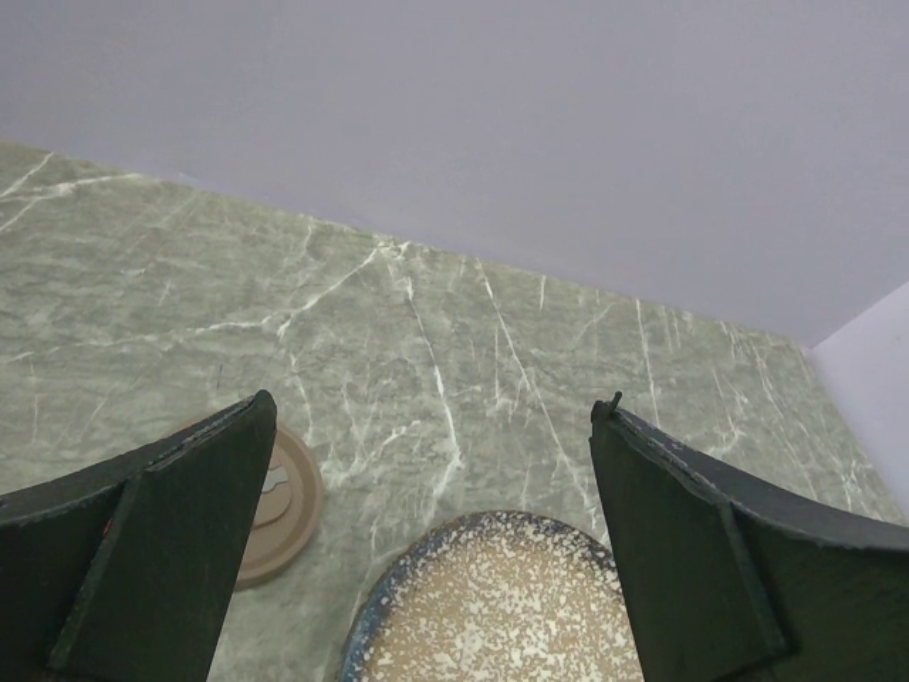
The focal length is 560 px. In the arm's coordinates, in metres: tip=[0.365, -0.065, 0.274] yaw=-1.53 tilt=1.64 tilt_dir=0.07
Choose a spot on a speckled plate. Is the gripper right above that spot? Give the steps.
Speckled plate: at (503, 596)
Going straight down, the gripper lands at: (257, 654)
Offset right in the picture: about 0.158 m
Offset up in the picture: about 0.056 m
Picture right, in the arm's axes = (cos(yaw), sin(yaw)) = (cos(-1.53), sin(-1.53)) = (0.041, -0.999)
Picture up, in the arm's axes = (-sin(yaw), cos(yaw)) = (0.999, 0.041)
Move = offset right * picture right + offset up * picture up = 0.158 * (0.041, -0.999) + 0.056 * (0.999, 0.041) = (0.062, -0.156) m
Target = tip + move = (0.365, -0.065) + (0.062, -0.156) = (0.427, -0.221) m
Distance to move = sqrt(0.062^2 + (-0.156)^2) = 0.168 m
Lined up (within 0.02 m)? 0.168 >= 0.02, so no
